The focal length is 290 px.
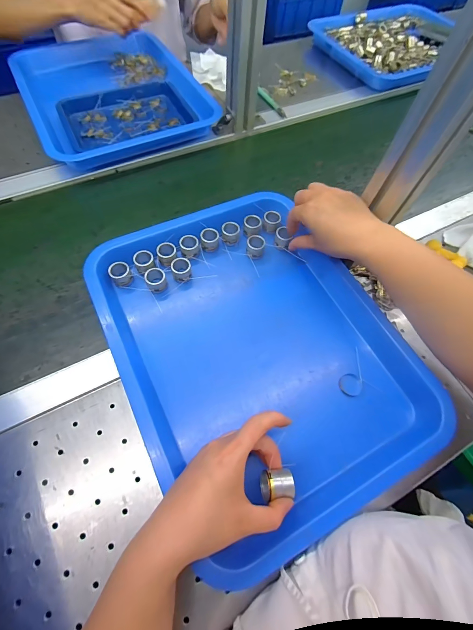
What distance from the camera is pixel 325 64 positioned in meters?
0.692

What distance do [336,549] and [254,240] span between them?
0.340m

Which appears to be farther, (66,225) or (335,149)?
(335,149)

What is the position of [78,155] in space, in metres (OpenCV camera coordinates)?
(-0.248, -0.250, 0.451)

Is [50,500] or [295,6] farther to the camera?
[295,6]

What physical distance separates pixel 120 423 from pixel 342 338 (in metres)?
0.277

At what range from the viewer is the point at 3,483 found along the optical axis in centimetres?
27.7

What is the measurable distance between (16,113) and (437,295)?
74.2 centimetres

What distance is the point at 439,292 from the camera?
0.279 metres

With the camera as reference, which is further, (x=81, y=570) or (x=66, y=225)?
(x=66, y=225)

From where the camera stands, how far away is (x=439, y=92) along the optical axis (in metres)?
0.231

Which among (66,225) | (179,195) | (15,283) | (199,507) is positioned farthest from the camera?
(179,195)

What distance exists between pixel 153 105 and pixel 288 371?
1.789 ft

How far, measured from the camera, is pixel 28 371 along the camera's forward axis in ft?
1.090

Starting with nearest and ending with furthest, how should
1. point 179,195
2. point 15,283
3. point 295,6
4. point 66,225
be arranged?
point 15,283 → point 66,225 → point 179,195 → point 295,6

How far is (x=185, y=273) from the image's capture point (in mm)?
370

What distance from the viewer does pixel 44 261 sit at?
394 mm

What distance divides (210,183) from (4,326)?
364mm

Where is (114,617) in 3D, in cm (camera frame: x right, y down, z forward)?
(-8.2, 20.5, 19.5)

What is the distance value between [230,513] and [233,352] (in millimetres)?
166

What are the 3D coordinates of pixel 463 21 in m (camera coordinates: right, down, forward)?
(0.158, -0.204, 0.200)

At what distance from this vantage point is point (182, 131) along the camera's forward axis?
1.667 ft

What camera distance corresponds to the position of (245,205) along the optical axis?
1.330 feet
